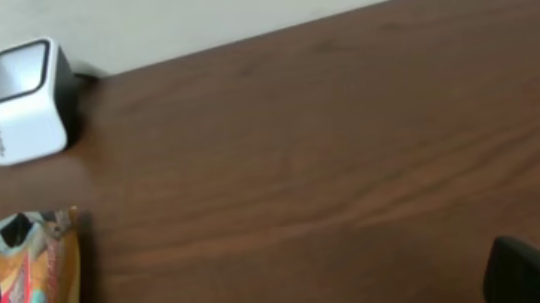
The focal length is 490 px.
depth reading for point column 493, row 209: 12.1 inches
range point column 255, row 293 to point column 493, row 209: 6.0 inches
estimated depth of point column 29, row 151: 18.5 inches
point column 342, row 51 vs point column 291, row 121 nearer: point column 291, row 121
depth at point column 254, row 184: 14.7 inches
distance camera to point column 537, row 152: 13.2 inches
